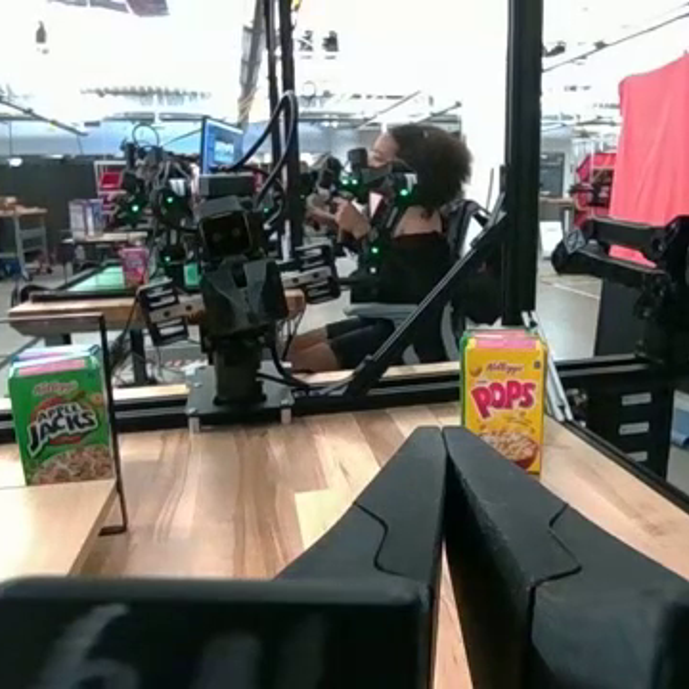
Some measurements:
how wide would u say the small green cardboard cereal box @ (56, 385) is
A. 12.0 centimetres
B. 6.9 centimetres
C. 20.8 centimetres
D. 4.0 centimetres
B
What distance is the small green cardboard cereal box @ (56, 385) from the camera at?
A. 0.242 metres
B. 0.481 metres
B
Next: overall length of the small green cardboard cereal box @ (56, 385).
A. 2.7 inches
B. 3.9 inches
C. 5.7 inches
B
